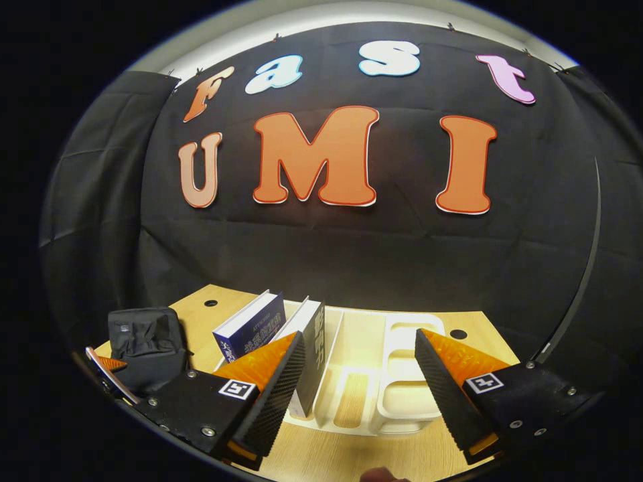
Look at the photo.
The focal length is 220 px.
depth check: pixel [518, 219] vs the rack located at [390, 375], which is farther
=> pixel [518, 219]
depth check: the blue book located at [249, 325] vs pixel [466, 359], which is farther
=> blue book located at [249, 325]
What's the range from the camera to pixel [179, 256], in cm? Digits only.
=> 85
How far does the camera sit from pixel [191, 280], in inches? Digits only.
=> 35
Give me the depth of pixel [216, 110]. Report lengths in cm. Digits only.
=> 55
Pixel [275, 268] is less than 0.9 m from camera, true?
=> yes
